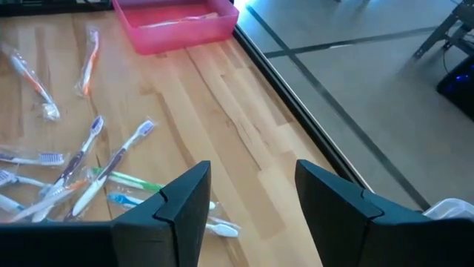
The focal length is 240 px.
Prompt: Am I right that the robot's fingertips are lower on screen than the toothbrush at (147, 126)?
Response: yes

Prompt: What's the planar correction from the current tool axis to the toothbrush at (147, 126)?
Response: 16.0 centimetres to the left and 7.9 centimetres down

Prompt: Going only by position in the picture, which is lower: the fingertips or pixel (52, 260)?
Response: pixel (52, 260)

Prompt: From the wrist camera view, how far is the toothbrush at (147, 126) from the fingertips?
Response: about 33.7 centimetres

